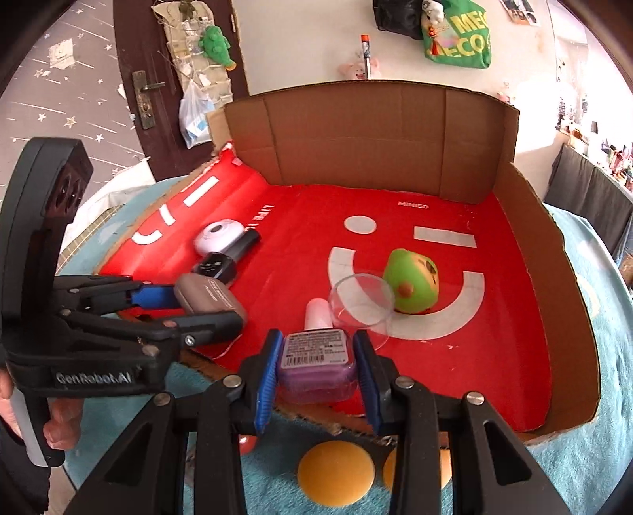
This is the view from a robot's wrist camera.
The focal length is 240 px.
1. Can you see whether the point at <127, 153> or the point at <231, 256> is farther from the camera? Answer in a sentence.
The point at <127, 153> is farther.
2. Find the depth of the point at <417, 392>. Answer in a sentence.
It's roughly 70 millimeters from the lens.
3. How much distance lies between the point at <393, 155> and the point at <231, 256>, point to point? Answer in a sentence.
That's roughly 209 millimeters.
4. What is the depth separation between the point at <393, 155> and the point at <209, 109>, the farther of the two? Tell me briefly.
Estimated 517 millimeters.
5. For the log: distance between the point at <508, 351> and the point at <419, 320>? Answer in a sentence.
My estimate is 72 millimeters.
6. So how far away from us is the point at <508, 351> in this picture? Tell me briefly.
121 millimeters.
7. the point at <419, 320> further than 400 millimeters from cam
No
